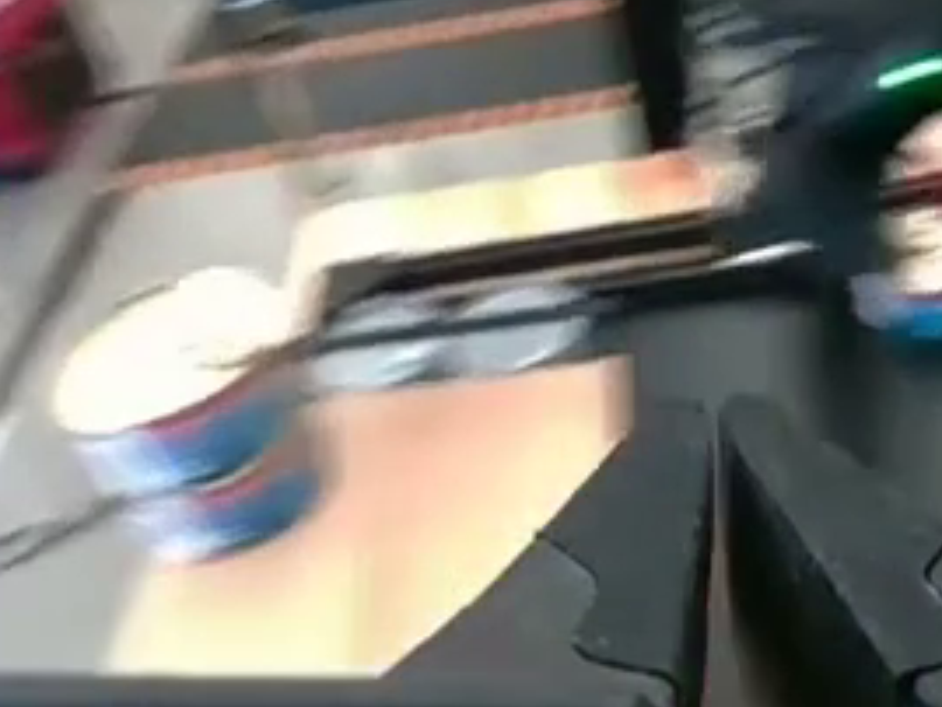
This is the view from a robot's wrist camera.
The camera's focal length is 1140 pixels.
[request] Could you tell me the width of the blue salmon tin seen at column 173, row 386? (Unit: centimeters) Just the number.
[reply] 8.4
